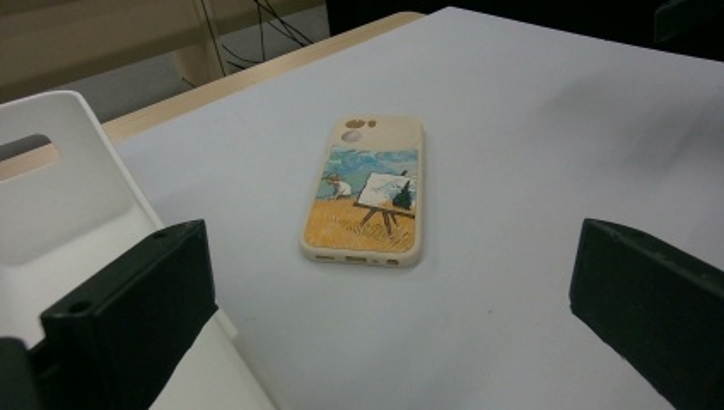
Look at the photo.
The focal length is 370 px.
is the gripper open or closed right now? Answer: the gripper is open, with a wide gap between its dark jaws.
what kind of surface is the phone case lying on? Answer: a white tabletop
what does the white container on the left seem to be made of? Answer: it looks like it's made of plastic.
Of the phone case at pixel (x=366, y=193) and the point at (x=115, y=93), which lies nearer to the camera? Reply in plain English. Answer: Pretty sure it's the phone case at pixel (x=366, y=193).
